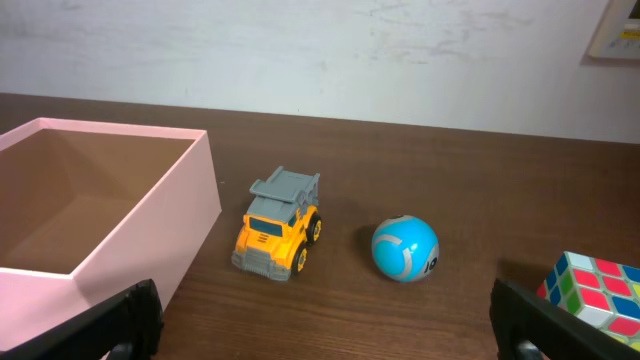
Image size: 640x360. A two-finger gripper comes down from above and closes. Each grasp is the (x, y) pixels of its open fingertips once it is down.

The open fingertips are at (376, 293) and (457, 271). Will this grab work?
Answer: No

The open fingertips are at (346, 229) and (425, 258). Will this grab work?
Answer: No

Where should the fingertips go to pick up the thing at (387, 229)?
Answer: [[362, 259], [441, 247]]

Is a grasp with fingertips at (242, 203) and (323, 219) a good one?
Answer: Yes

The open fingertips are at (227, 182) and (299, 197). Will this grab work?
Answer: No

